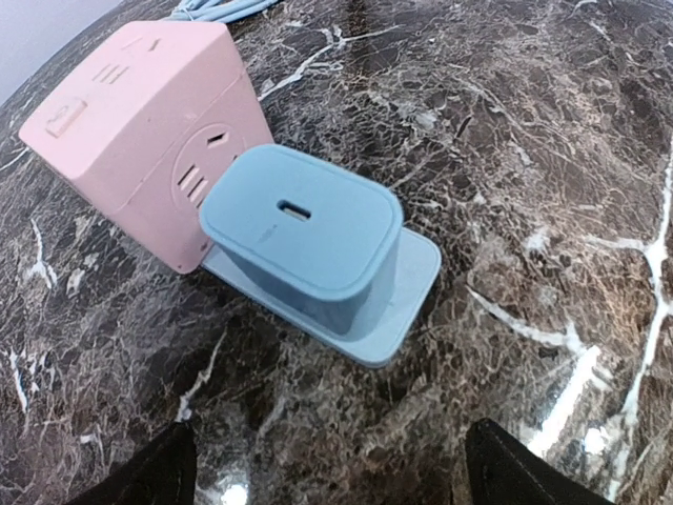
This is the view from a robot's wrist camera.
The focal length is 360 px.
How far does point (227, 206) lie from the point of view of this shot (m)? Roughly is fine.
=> Close to 0.08 metres.
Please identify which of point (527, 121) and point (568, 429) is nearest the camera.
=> Point (568, 429), I think.
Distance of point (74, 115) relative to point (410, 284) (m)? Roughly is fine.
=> About 0.11 metres, straight-line.
